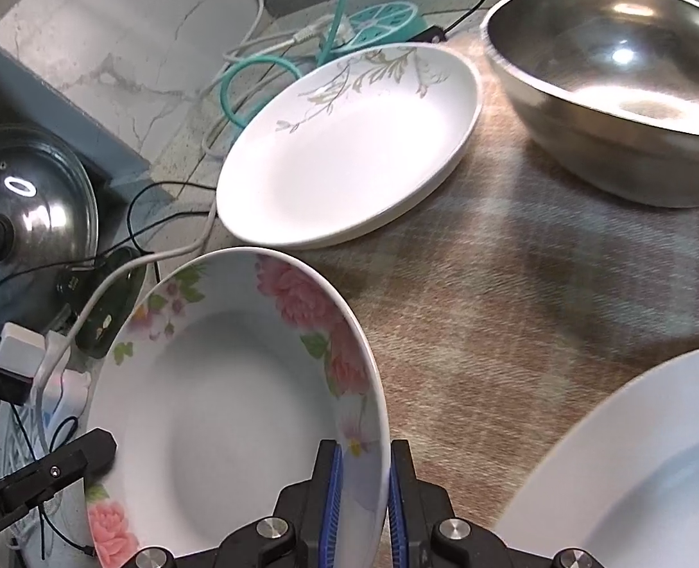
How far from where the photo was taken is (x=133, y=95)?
0.363 m

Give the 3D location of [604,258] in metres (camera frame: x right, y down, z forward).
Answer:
(0.109, -0.015, 0.145)

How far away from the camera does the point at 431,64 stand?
235mm

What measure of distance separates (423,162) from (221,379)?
15.9 cm

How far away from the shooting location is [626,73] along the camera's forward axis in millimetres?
157

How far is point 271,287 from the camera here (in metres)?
0.157

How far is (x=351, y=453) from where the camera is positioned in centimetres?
11.9

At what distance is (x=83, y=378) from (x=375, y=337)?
0.359m

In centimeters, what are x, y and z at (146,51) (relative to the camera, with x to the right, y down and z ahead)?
(-23.2, -28.0, 35.8)

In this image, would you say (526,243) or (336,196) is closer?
(526,243)

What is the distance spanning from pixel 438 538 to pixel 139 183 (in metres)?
0.478

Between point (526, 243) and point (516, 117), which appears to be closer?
point (526, 243)

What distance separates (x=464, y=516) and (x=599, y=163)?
0.474ft

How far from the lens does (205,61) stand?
0.425m

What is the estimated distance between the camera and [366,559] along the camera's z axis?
9.0cm

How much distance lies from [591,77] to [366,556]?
0.779 feet

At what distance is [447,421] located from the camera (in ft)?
0.491

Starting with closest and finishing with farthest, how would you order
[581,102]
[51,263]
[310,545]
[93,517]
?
[310,545]
[581,102]
[93,517]
[51,263]

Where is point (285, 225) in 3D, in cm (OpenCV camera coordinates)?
(-3.8, -3.5, 23.3)

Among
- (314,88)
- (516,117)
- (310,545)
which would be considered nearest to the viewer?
(310,545)

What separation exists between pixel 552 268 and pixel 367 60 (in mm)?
210

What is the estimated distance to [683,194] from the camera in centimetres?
10.9
